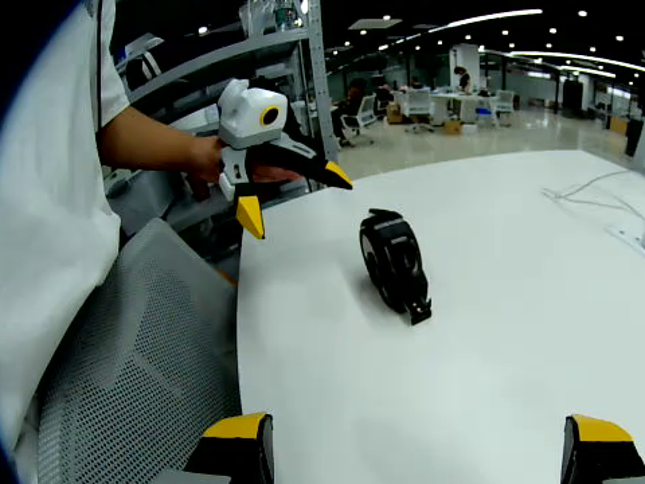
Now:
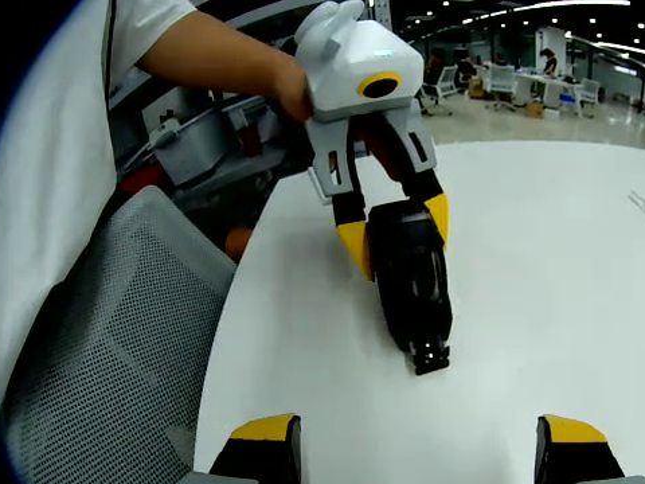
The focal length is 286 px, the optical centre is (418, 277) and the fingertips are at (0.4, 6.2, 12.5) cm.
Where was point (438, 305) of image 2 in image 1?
[418, 276]
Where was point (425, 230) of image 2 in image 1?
[404, 227]
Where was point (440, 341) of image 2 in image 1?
[423, 300]
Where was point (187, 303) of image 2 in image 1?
[199, 322]
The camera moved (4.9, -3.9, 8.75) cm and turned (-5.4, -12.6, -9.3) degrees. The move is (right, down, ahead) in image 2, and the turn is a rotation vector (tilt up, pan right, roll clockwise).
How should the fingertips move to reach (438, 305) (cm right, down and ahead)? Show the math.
Match in image 1: (418, 276)
Lens distortion: small
Corrected for the turn = (418, 276) rotated by (5.4, 12.6, 9.3) degrees = (484, 254)
Shift in y = 254 − 305 = -51 px
Pixels from centre = 254 − 277 = -23 px
Depth = (focal length × move down − pixels from centre × move ahead) / shift = (286 × (-3.9) − (-23) × 8.75) / (-51) = (-1115.4 − (-201.25)) / (-51) = -914.15 / (-51) = 17.9 cm
Right of the camera = (x − centre x) × depth / focal length = (438 − 418) × 17.9 / 286 = 1.3 cm
Down from the camera = (y − centre y) × depth / focal length = (305 − 277) × 17.9 / 286 = 1.8 cm
Offset = (right, down, depth) − fingertips = (1.3, 1.8, 17.9) − (0.4, 6.2, 12.5) = (0.9, -4.4, 5.4) cm
Would the fingertips close on that exact spot? no
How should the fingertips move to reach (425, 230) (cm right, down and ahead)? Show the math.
Match in image 1: (404, 227)
Lens distortion: small
Corrected for the turn = (404, 227) rotated by (5.4, 12.6, 9.3) degrees = (478, 201)
Shift in x = 478 − 425 = 53 px
Pixels from centre = 478 − 418 = 60 px
Depth = (focal length × move right − pixels from centre × move ahead) / shift = (286 × 4.9 − 60 × 8.75) / 53 = (1401.4 − 525) / 53 = 876.4 / 53 = 16.5 cm
Right of the camera = (x − centre x) × depth / focal length = (425 − 418) × 16.5 / 286 = 0.4 cm
Down from the camera = (y − centre y) × depth / focal length = (230 − 277) × 16.5 / 286 = -2.7 cm
Offset = (right, down, depth) − fingertips = (0.4, -2.7, 16.5) − (0.4, 6.2, 12.5) = (0.0, -8.9, 4.0) cm
Would the fingertips close on that exact spot? no
